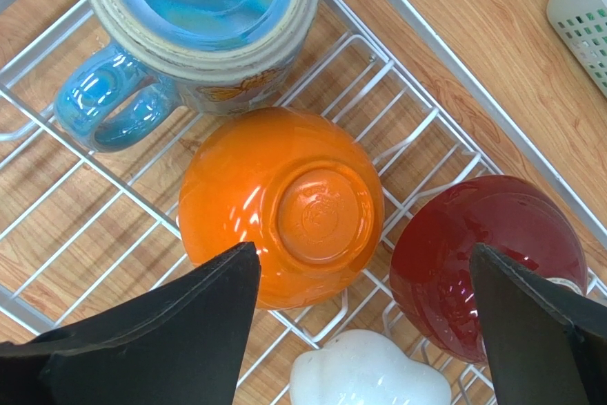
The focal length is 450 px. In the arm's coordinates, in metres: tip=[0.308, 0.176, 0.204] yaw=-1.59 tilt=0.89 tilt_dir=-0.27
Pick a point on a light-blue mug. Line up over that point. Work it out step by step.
Light-blue mug: pixel (205, 15)
Spot straight below the gripper: (330, 236)
Error right in the image ≈ -0.052 m
Error up in the image ≈ 0.084 m
Image right, in the arm's axes = (cos(yaw), sin(yaw)) = (cos(-1.59), sin(-1.59)) = (-0.019, -1.000)
Image up, in the arm's axes = (-sin(yaw), cos(yaw)) = (1.000, -0.019)
Move = error right × image right + error up × image up = -0.052 × (-0.019, -1.000) + 0.084 × (1.000, -0.019) = (0.085, 0.050) m
Goal = tip + move = (0.308, 0.176) + (0.085, 0.050) = (0.393, 0.226) m
Length of the move = √(0.085² + 0.050²) = 0.099 m
Lined up before moving (within 0.02 m)? 0.099 ≥ 0.02, so no
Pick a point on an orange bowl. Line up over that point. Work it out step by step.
Orange bowl: pixel (281, 186)
Spot straight below the gripper: (330, 236)
Error right in the image ≈ -0.021 m
Error up in the image ≈ 0.023 m
Image right, in the arm's axes = (cos(yaw), sin(yaw)) = (cos(-1.59), sin(-1.59)) = (-0.019, -1.000)
Image up, in the arm's axes = (-sin(yaw), cos(yaw)) = (1.000, -0.019)
Move = error right × image right + error up × image up = -0.021 × (-0.019, -1.000) + 0.023 × (1.000, -0.019) = (0.023, 0.021) m
Goal = tip + move = (0.308, 0.176) + (0.023, 0.021) = (0.331, 0.197) m
Length of the move = √(0.023² + 0.021²) = 0.031 m
Lined up before moving (within 0.02 m)? 0.031 ≥ 0.02, so no
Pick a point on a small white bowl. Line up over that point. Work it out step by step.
Small white bowl: pixel (370, 397)
Spot straight below the gripper: (330, 236)
Error right in the image ≈ 0.025 m
Error up in the image ≈ -0.090 m
Image right, in the arm's axes = (cos(yaw), sin(yaw)) = (cos(-1.59), sin(-1.59)) = (-0.019, -1.000)
Image up, in the arm's axes = (-sin(yaw), cos(yaw)) = (1.000, -0.019)
Move = error right × image right + error up × image up = 0.025 × (-0.019, -1.000) + (-0.090) × (1.000, -0.019) = (-0.090, -0.023) m
Goal = tip + move = (0.308, 0.176) + (-0.090, -0.023) = (0.218, 0.153) m
Length of the move = √((-0.090)² + (-0.023)²) = 0.093 m
Lined up before moving (within 0.02 m)? 0.093 ≥ 0.02, so no
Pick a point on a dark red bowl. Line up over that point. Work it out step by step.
Dark red bowl: pixel (493, 211)
Spot straight below the gripper: (330, 236)
Error right in the image ≈ 0.091 m
Error up in the image ≈ 0.009 m
Image right, in the arm's axes = (cos(yaw), sin(yaw)) = (cos(-1.59), sin(-1.59)) = (-0.019, -1.000)
Image up, in the arm's axes = (-sin(yaw), cos(yaw)) = (1.000, -0.019)
Move = error right × image right + error up × image up = 0.091 × (-0.019, -1.000) + 0.009 × (1.000, -0.019) = (0.007, -0.091) m
Goal = tip + move = (0.308, 0.176) + (0.007, -0.091) = (0.315, 0.085) m
Length of the move = √(0.007² + (-0.091)²) = 0.091 m
Lined up before moving (within 0.02 m)? 0.091 ≥ 0.02, so no
